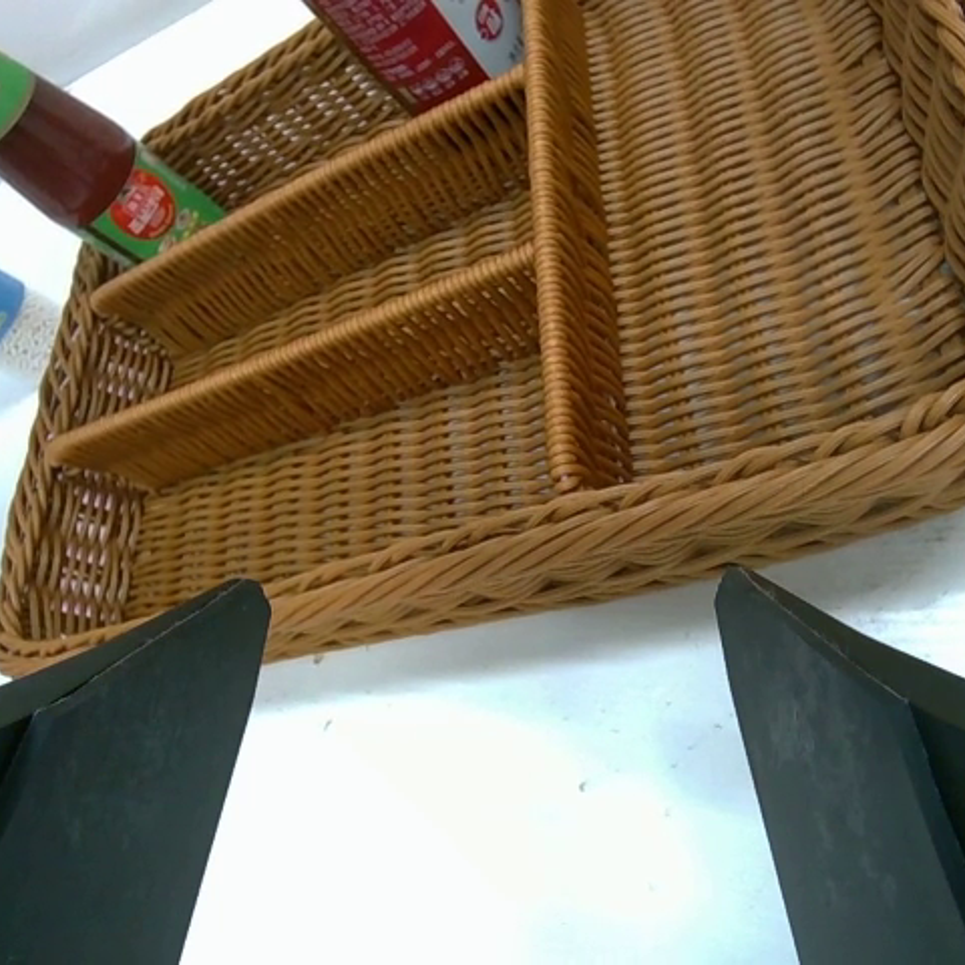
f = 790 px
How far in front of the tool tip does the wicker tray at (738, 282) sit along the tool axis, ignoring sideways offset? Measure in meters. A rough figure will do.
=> 0.14 m.
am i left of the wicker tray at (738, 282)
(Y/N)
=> Y.
